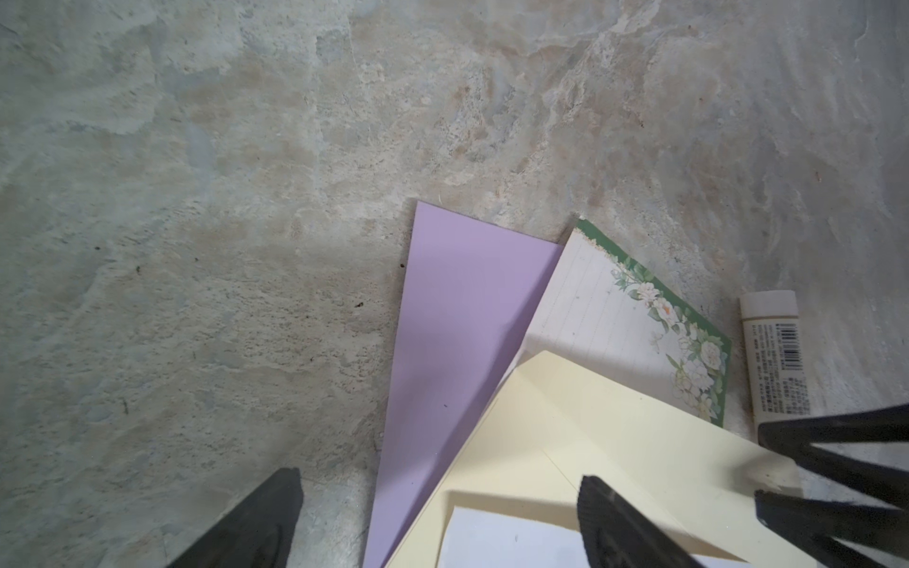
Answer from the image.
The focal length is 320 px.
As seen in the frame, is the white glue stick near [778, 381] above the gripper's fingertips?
yep
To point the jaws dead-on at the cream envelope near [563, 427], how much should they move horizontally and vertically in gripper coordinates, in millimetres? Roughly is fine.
right 65, then down 37
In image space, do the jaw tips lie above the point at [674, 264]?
nope
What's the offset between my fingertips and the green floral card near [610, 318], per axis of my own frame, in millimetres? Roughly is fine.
right 96, then up 2, then forward 89
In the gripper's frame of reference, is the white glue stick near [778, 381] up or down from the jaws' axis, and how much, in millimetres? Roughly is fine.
down 35
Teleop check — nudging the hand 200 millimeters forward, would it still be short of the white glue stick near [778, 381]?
nope
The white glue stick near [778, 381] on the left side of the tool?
nope
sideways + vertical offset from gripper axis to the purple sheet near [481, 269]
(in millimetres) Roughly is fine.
right 24, then up 27
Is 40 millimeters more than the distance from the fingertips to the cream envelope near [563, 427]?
nope
